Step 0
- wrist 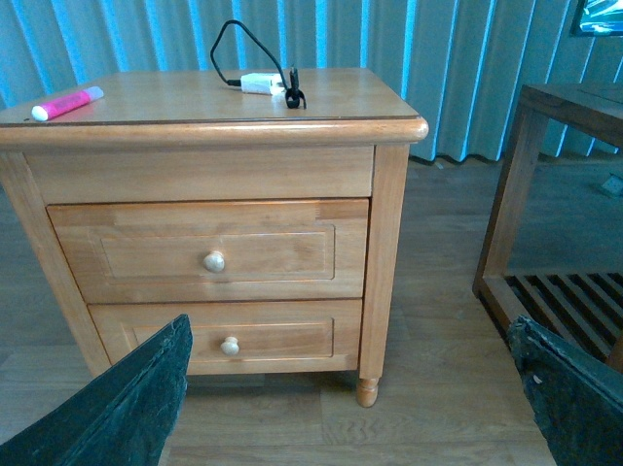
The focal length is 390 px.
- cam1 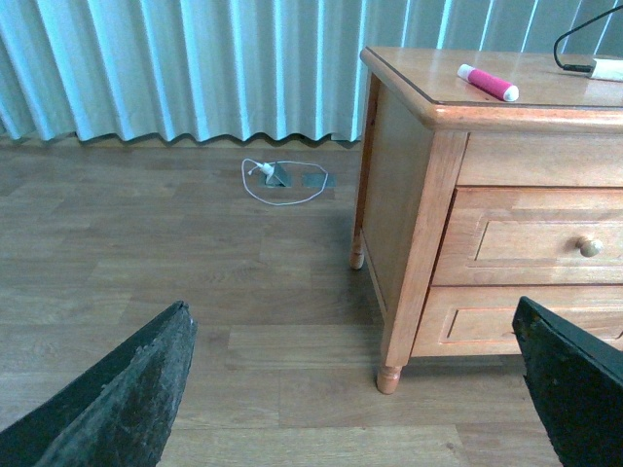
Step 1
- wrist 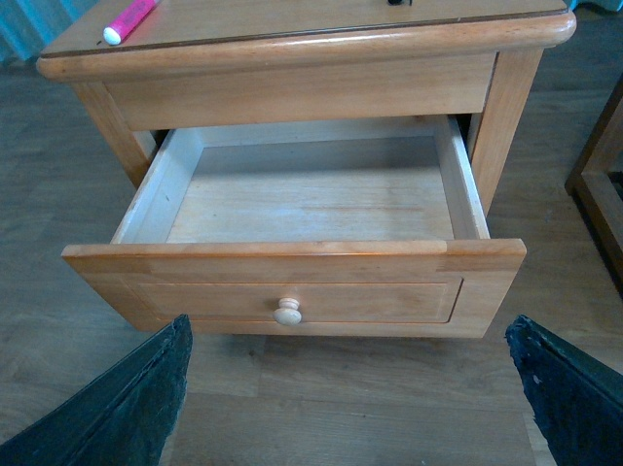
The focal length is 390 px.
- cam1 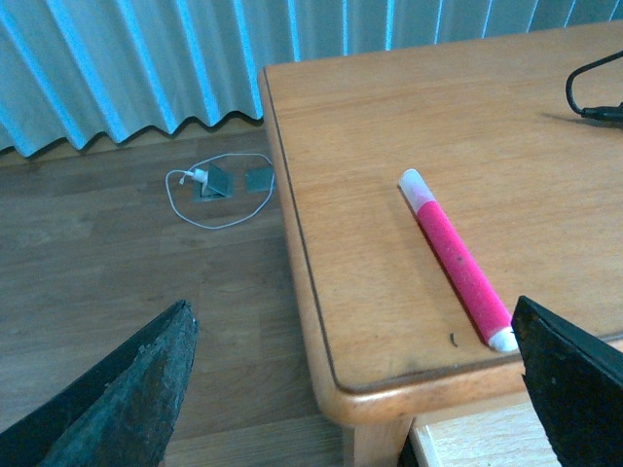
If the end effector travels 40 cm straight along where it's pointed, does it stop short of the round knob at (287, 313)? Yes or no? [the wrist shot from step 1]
no

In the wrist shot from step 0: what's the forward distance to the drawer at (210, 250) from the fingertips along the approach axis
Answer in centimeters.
around 32.5 cm

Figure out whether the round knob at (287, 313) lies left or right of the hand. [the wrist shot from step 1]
left

